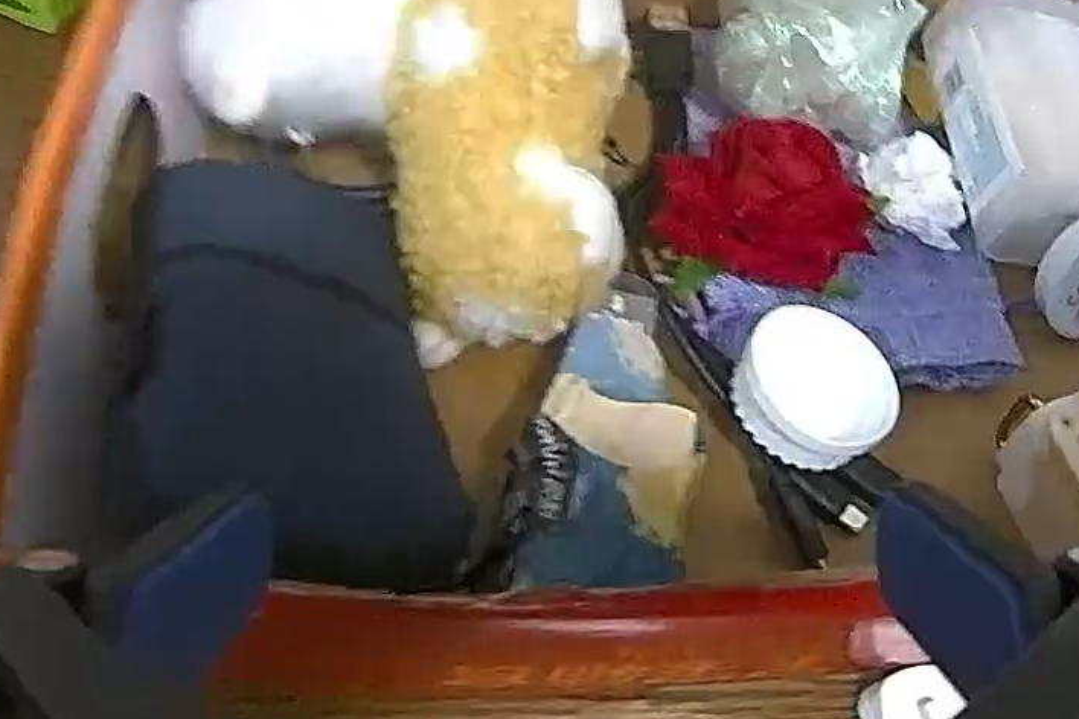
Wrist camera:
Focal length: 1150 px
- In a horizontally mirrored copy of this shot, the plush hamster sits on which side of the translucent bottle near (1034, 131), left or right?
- Right
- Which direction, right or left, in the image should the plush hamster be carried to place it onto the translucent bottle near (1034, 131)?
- Right
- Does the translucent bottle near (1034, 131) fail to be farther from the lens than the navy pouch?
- No
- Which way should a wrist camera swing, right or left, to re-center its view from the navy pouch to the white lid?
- Right
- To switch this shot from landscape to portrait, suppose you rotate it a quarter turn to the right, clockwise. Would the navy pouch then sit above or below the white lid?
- Above
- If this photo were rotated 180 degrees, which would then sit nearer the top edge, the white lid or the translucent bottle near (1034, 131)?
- The white lid
